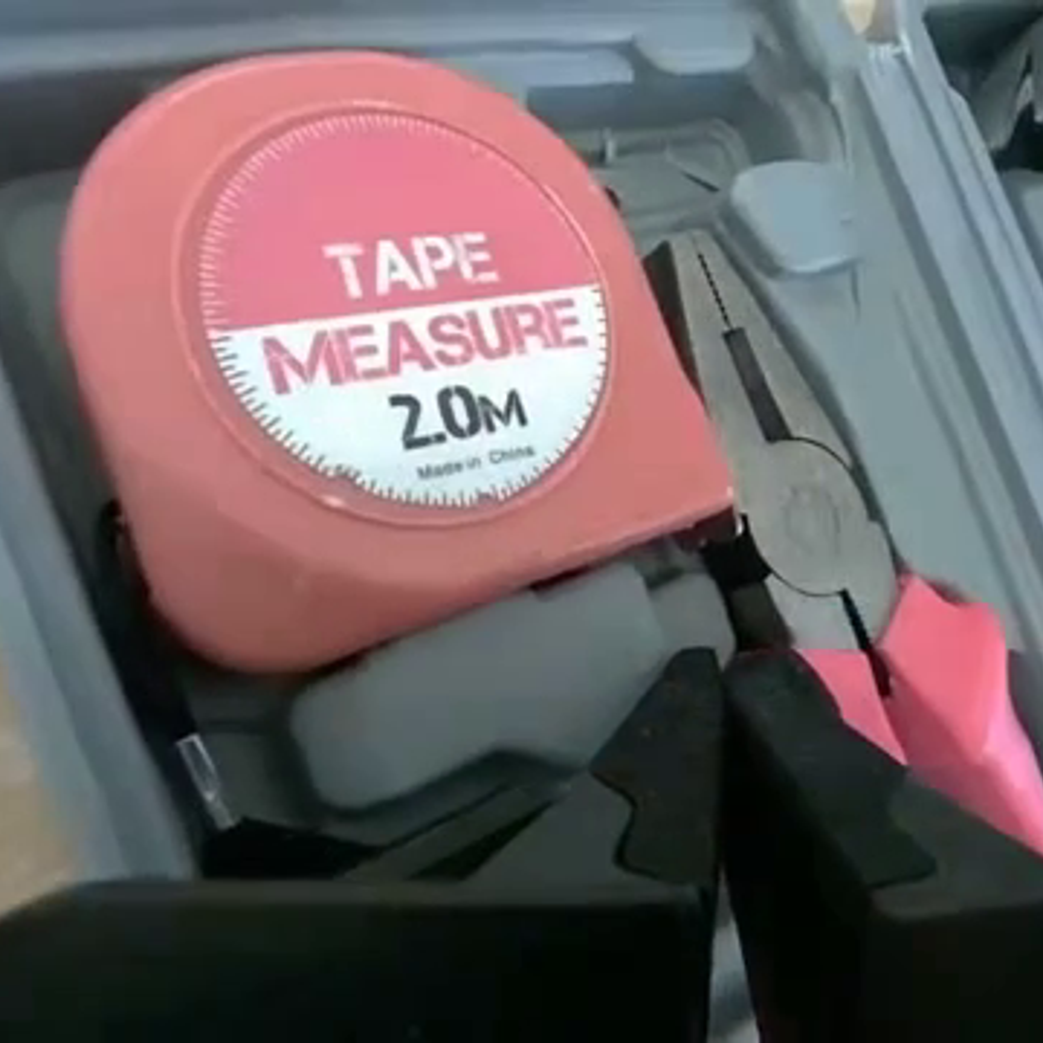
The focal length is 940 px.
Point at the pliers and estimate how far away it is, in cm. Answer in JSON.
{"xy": [899, 647], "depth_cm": 11.2}
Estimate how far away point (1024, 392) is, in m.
0.12
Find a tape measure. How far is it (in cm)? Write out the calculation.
Pixel: (392, 401)
Endpoints: (263, 58), (467, 604)
Size in pixels = √((467 - 263)² + (604 - 58)²) = 583 px
Real size ≈ 5.3 cm
Distance from the camera = focal length · real size / size in pixels = 940 · 5.3 / 583 = 8.5 cm
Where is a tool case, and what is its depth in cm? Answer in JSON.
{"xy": [766, 126], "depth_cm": 12.6}
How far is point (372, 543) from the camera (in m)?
0.08
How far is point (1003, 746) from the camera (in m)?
0.11
